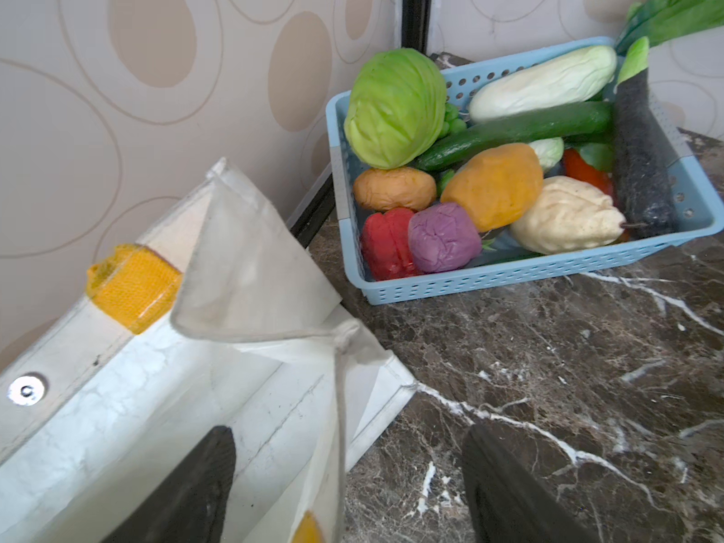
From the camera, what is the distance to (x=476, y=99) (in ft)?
1.076

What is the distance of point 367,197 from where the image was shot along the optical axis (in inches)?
12.66

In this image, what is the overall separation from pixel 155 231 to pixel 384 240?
18.4 centimetres

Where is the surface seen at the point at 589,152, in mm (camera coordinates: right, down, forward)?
(228, -112, 319)

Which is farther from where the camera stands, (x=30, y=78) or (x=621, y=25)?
(x=621, y=25)

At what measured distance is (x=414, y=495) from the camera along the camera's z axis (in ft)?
0.889

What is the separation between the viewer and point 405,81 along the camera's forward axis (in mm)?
248

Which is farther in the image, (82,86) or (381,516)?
(381,516)

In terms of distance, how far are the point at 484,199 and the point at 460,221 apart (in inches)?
1.63

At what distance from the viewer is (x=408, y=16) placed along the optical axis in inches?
16.68

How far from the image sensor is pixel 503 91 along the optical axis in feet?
1.028

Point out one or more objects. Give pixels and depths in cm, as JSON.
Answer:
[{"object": "limp cream-white fabric grocery bag", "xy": [80, 441], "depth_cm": 17.6}]

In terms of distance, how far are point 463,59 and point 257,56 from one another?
0.320 m

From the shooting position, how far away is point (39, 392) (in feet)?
0.518

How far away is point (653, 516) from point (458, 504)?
151mm

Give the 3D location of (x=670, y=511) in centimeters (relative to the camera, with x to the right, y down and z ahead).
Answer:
(24.6, 18.0, 25.7)

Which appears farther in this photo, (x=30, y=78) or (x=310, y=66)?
(x=310, y=66)

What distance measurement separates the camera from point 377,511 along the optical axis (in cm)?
26.9
